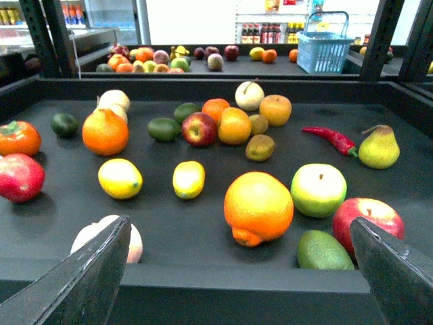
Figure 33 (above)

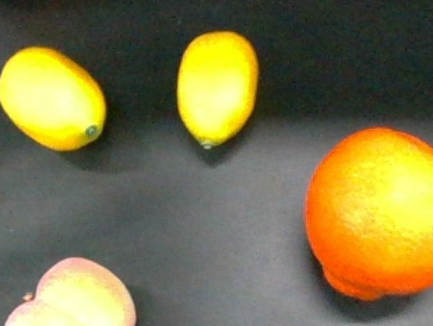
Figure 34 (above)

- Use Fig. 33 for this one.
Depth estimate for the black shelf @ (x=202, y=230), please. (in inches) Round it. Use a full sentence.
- The picture puts the black shelf @ (x=202, y=230) at a depth of 16 inches.
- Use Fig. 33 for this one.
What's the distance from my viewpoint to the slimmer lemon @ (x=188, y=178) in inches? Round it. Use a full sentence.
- In camera coordinates, the slimmer lemon @ (x=188, y=178) has a depth of 19 inches.
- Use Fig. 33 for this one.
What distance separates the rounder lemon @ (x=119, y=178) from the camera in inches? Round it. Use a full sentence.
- In camera coordinates, the rounder lemon @ (x=119, y=178) has a depth of 18 inches.
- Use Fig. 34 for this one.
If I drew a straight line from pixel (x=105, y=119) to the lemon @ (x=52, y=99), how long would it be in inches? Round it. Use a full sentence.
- The Euclidean distance from pixel (x=105, y=119) to the lemon @ (x=52, y=99) measures 2 inches.
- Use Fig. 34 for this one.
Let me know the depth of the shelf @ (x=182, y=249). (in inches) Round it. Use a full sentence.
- The picture puts the shelf @ (x=182, y=249) at a depth of 15 inches.
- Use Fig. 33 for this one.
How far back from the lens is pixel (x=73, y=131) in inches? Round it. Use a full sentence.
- The camera's distance to pixel (x=73, y=131) comes out to 28 inches.
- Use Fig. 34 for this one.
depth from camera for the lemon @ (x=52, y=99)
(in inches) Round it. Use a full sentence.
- The camera depth at the lemon @ (x=52, y=99) is 15 inches.
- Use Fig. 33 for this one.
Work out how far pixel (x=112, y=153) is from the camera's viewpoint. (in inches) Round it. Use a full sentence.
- The camera depth at pixel (x=112, y=153) is 24 inches.
